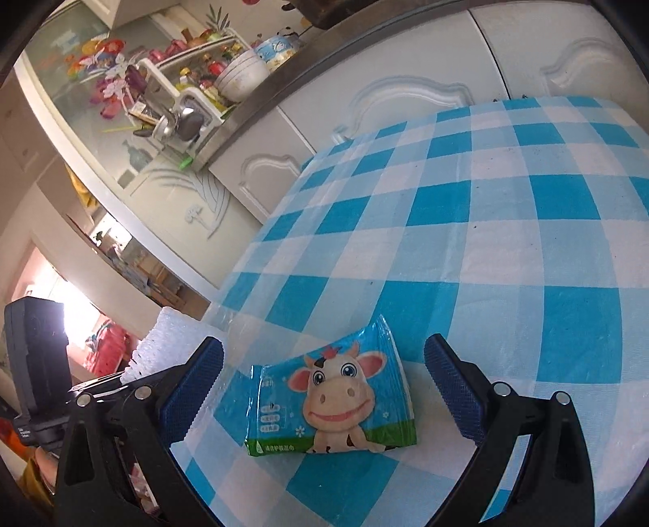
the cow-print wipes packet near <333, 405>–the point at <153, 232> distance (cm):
80.5
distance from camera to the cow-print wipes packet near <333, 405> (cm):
12.6
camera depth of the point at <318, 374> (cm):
14.3
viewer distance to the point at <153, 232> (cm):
66.6
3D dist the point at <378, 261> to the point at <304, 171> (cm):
34.1
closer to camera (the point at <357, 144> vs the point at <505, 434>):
point at <505, 434>
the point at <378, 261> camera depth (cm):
19.9
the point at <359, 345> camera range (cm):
14.6
